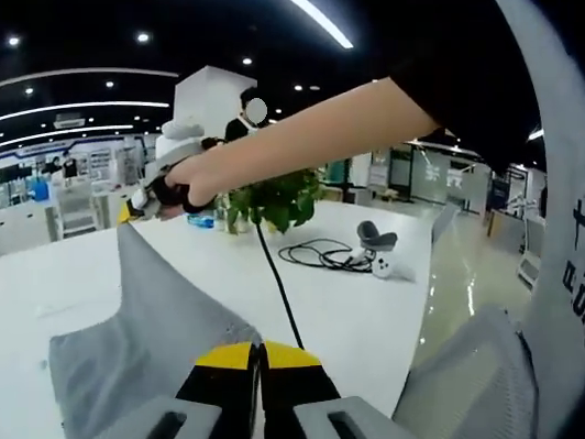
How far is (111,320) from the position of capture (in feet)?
1.011

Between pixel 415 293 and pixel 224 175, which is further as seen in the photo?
pixel 415 293

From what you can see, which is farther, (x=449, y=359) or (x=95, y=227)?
(x=95, y=227)

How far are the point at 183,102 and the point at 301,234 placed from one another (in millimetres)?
3629

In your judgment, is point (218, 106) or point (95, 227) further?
point (218, 106)

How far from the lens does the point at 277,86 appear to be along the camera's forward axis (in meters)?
4.090

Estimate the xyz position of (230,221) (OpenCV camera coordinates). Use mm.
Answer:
(-212, 6, 778)

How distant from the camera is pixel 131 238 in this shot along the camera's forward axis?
0.878 feet

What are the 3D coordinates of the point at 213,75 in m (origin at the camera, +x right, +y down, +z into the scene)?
(-1.129, -2.249, 2.946)

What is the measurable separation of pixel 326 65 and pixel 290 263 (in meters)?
3.891

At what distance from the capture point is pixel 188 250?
69.5cm

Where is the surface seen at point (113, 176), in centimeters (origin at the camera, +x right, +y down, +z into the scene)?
(-273.6, -73.4, 280.1)

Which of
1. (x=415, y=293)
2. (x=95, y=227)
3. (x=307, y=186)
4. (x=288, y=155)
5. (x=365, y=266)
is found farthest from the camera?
(x=95, y=227)

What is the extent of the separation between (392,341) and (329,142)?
0.360 meters

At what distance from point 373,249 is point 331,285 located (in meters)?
0.293

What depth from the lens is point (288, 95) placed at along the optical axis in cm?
443.5

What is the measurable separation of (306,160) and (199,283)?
422 mm

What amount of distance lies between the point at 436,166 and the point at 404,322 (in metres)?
6.427

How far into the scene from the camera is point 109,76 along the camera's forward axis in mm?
2563

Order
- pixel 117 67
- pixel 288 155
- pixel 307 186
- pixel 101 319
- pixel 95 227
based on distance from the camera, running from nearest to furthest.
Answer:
pixel 288 155 → pixel 101 319 → pixel 307 186 → pixel 95 227 → pixel 117 67

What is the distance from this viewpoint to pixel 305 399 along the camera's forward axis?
0.058 m

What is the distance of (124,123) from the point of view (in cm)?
495.7

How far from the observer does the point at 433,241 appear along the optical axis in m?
1.074
